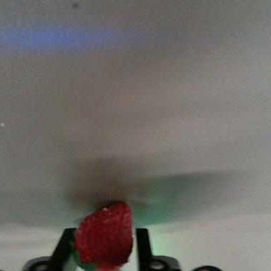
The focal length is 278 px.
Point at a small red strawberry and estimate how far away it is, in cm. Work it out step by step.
Position in the image: (104, 235)
Edges: (74, 240), (133, 240)
Apparent size = 133 - 74 = 59 px
True size: about 2.9 cm
Depth = focal length * true size / apparent size = 278 * 2.9 / 59 = 13.7 cm
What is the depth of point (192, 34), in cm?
7.3
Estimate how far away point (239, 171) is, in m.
0.120
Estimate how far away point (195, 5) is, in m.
0.067
